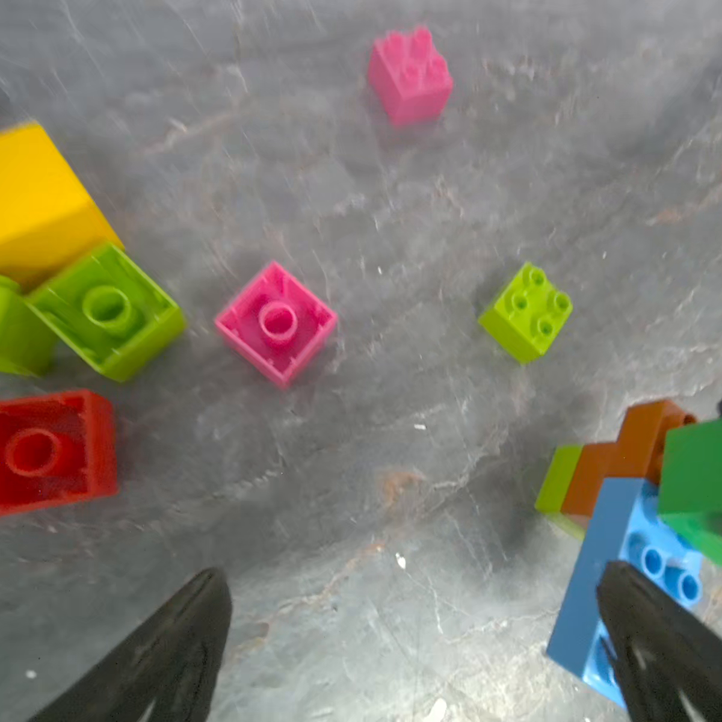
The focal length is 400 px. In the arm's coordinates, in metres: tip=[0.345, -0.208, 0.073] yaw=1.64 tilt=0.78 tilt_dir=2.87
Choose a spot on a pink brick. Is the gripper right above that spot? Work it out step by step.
Pink brick: pixel (408, 73)
Going straight down, the gripper lands at: (352, 544)
Gap right in the image ≈ 0.016 m
Gap up in the image ≈ 0.203 m
Image right, in the arm's axes = (cos(yaw), sin(yaw)) = (cos(1.64), sin(1.64)) = (-0.069, 0.998)
Image up, in the arm's axes = (-sin(yaw), cos(yaw)) = (-0.998, -0.069)
Move = gap right × image right + gap up × image up = 0.016 × (-0.069, 0.998) + 0.203 × (-0.998, -0.069) = (-0.204, 0.002) m
New position = tip + move = (0.345, -0.208) + (-0.204, 0.002) = (0.141, -0.206) m
Distance to move = √((-0.204)² + 0.002²) = 0.204 m
Lined up (within 0.02 m)? 0.204 ≥ 0.02, so no
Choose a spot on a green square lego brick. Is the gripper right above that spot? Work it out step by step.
Green square lego brick: pixel (107, 309)
Going straight down, the gripper lands at: (352, 544)
Gap right in the image ≈ -0.092 m
Gap up in the image ≈ 0.078 m
Image right, in the arm's axes = (cos(yaw), sin(yaw)) = (cos(1.64), sin(1.64)) = (-0.069, 0.998)
Image up, in the arm's axes = (-sin(yaw), cos(yaw)) = (-0.998, -0.069)
Move = gap right × image right + gap up × image up = -0.092 × (-0.069, 0.998) + 0.078 × (-0.998, -0.069) = (-0.071, -0.097) m
New position = tip + move = (0.345, -0.208) + (-0.071, -0.097) = (0.274, -0.305) m
Distance to move = √((-0.071)² + (-0.097)²) = 0.120 m
Lined up (within 0.02 m)? 0.120 ≥ 0.02, so no
